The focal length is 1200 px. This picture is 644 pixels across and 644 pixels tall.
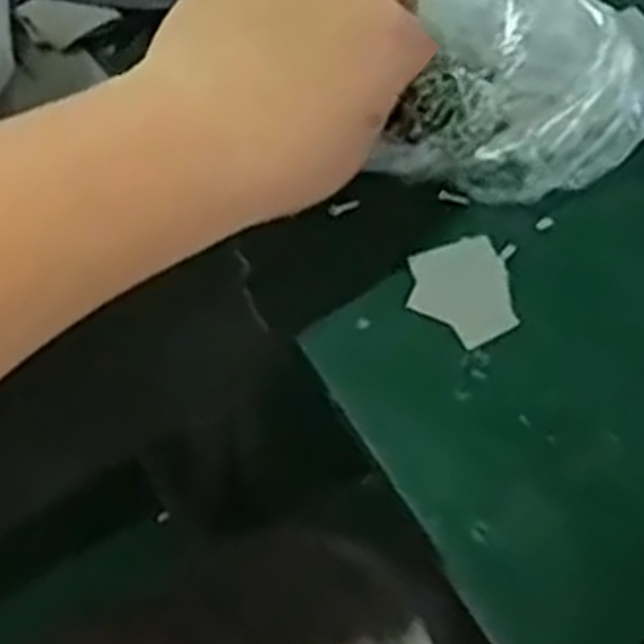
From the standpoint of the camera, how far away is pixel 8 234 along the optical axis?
341 millimetres

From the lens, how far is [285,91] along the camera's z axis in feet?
1.204

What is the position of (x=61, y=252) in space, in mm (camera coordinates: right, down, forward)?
(-78, -21, 354)

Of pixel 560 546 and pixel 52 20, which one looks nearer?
pixel 560 546

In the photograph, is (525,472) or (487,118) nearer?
(525,472)

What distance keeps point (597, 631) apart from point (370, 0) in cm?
21.8

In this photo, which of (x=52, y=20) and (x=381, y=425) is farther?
(x=52, y=20)

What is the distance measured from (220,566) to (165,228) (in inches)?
12.57

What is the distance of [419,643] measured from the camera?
0.680 meters

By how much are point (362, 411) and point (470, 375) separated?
0.042 metres

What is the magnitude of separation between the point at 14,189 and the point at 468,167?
20.0 cm

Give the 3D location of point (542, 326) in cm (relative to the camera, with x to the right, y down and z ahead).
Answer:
(8.1, 0.1, 45.6)

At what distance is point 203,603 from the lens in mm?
622

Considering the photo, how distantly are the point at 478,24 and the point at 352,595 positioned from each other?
1.041 feet

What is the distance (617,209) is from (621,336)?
5.4 centimetres

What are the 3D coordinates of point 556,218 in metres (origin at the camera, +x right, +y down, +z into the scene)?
(0.089, -0.040, 0.472)

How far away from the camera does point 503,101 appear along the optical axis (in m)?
0.480

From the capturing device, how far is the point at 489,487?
0.429 m

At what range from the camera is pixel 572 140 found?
0.472 metres

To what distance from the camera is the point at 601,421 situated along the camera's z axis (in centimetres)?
44.1

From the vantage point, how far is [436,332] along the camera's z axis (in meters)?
0.456
